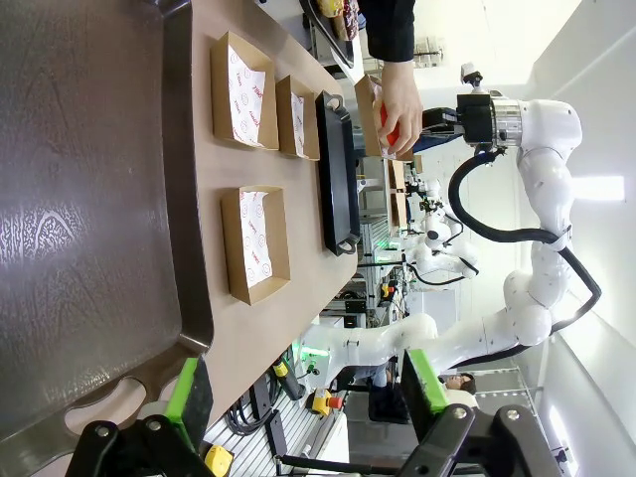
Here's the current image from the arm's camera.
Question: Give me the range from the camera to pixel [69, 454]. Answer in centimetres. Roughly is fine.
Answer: About 18cm.

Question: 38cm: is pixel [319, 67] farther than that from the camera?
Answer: Yes.

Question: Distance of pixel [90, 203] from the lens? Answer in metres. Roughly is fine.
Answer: About 0.24m.

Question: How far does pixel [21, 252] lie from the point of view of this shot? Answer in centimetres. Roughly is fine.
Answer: About 18cm.

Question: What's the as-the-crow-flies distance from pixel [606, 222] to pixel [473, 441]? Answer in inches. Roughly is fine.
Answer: About 128in.

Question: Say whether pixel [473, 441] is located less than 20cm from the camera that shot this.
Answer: Yes.

